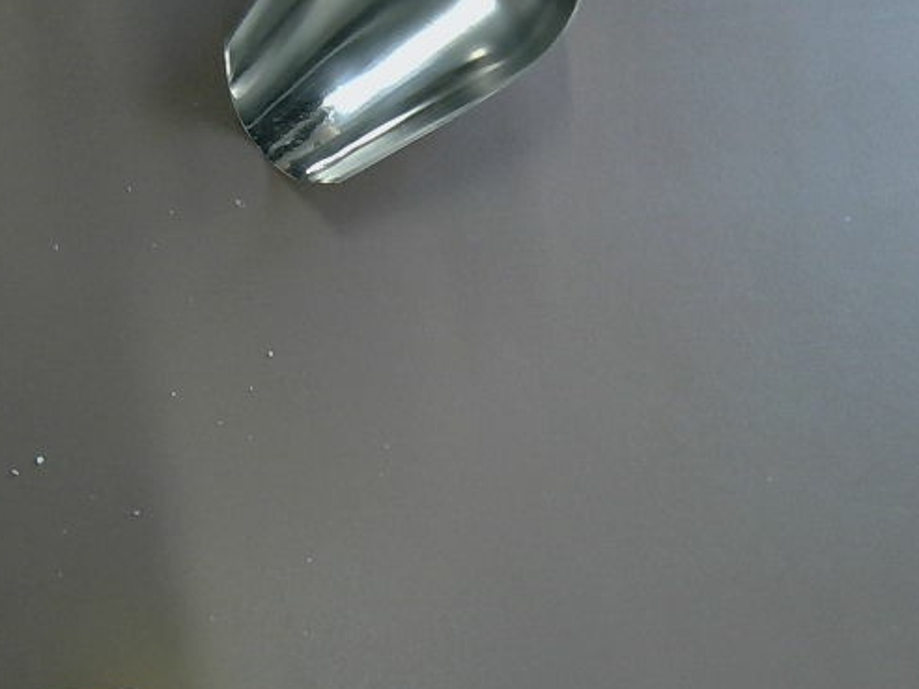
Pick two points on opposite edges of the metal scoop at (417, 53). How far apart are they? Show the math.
Actual size ≈ 12.1 cm
Edge pixels: (225, 53), (540, 53)
Size in the image = 540 - 225 = 315 px
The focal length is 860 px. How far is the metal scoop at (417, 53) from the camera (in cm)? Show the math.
Depth = focal length · actual size / size in the image = 860 · 12.1 / 315 = 33.0 cm
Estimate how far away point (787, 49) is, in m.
0.365
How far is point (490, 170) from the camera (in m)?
0.360
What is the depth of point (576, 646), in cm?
36.8
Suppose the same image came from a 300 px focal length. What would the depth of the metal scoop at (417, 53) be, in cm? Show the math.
Depth = focal length · actual size / size in the image = 300 · 12.1 / 315 = 11.5 cm
